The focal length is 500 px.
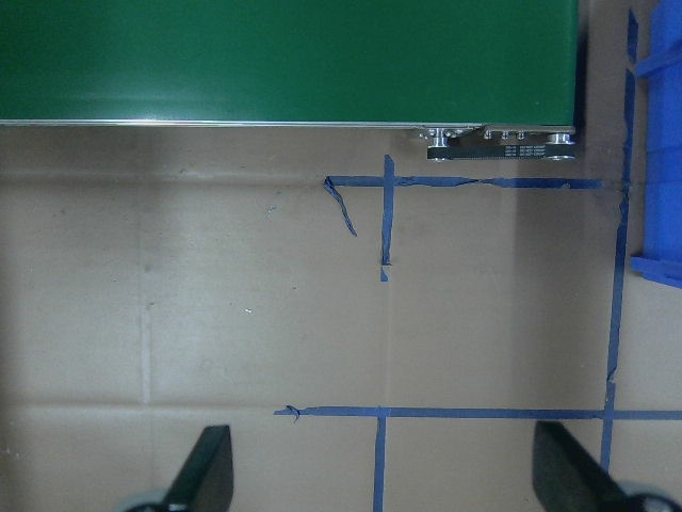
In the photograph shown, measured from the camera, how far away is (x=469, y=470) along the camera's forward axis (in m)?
0.52

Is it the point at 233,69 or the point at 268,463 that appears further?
the point at 268,463

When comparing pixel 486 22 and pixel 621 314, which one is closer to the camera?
pixel 486 22

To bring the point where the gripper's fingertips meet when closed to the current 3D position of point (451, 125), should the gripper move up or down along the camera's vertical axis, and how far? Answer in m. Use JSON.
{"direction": "up", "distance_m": 0.169}

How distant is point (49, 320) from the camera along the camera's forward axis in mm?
507

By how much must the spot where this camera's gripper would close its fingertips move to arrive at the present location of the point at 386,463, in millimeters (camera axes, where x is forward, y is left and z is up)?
(361, -34, -159)

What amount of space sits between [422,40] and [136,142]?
0.949 ft

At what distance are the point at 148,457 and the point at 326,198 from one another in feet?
1.08

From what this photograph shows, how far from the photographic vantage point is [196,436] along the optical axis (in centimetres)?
51.9

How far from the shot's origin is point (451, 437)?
0.52 meters

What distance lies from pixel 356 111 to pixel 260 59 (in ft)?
0.30

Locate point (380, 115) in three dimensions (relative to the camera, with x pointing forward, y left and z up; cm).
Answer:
(41.8, -3.3, 12.0)

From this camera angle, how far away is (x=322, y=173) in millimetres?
492

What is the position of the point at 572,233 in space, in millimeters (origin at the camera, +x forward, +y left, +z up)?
(497, -232, 25)

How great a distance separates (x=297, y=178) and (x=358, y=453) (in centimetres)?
29.3

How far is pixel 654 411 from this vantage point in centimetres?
51.5

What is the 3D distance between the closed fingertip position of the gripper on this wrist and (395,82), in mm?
331

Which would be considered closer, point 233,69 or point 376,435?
point 233,69

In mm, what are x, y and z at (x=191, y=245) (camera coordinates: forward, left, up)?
(500, 153, 12)

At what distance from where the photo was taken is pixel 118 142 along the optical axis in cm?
49.0

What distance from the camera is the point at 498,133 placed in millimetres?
426

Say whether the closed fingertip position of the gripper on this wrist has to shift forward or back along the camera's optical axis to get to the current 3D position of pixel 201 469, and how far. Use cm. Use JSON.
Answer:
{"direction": "back", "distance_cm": 4.1}

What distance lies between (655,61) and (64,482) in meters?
0.72

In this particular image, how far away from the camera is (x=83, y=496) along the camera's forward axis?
1.724 feet

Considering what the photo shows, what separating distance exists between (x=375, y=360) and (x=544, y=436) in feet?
1.24
